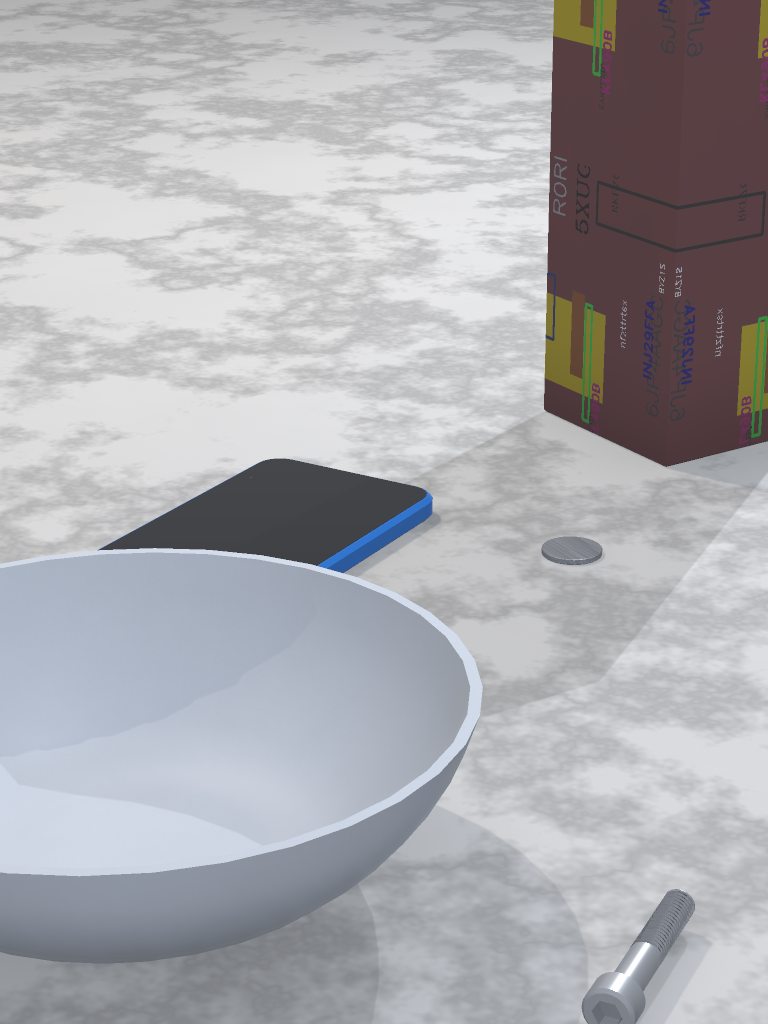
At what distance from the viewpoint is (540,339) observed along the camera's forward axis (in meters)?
0.972

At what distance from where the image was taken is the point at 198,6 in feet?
5.707

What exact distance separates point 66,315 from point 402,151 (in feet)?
1.132

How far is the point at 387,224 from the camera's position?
1147 mm

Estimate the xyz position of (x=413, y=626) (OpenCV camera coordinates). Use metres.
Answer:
(0.008, 0.030, 0.594)

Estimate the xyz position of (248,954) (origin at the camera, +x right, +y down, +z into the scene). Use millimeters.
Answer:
(-32, 103, 537)

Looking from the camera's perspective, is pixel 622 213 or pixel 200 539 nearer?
pixel 200 539

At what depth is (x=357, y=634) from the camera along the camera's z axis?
0.609 meters

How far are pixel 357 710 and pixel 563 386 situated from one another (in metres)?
0.300

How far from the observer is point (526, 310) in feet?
3.317

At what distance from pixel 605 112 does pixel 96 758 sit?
1.083ft

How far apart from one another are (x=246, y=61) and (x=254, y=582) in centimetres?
96.9

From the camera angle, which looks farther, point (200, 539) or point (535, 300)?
point (535, 300)

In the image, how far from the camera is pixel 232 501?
77.9cm

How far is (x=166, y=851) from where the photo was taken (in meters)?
0.573

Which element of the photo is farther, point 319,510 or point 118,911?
point 319,510

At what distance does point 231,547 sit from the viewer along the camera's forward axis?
742 mm

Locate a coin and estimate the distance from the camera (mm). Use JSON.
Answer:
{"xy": [572, 550], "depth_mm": 755}
